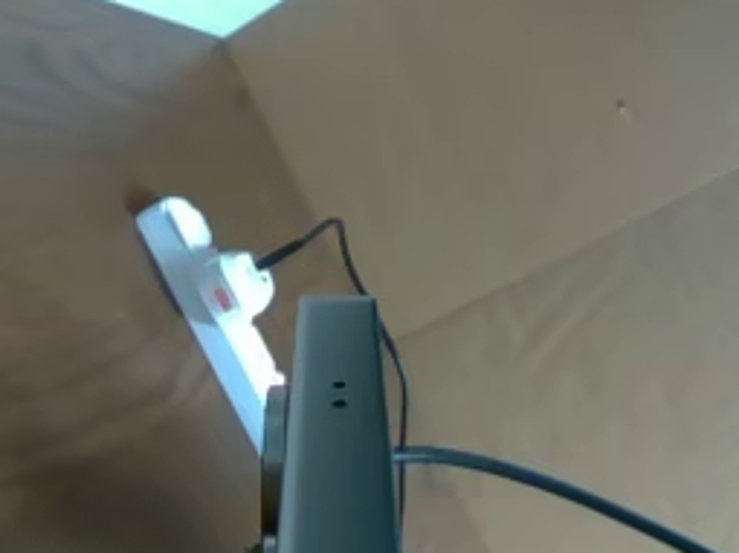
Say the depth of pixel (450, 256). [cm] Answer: Roughly 109.1 cm.
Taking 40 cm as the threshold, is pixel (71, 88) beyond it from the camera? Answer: Yes.
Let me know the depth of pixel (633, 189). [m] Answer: Roughly 1.036 m.
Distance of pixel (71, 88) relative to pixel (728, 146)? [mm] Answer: Roughly 676 mm.
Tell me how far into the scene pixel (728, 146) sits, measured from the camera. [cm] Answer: Roughly 100.6 cm.
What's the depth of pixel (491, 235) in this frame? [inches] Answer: Roughly 42.4 in.
